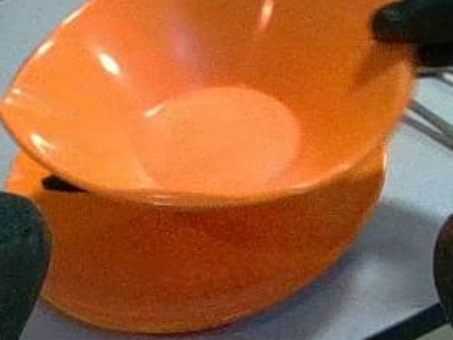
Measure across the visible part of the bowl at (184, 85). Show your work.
True span ≈ 18.2 cm
Edges: (16, 76), (407, 98)
Span in pixels = √((407 - 16)² + (98 - 76)²) = 392 px
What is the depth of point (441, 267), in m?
0.103
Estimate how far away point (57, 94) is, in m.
0.320
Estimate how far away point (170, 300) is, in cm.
28.7
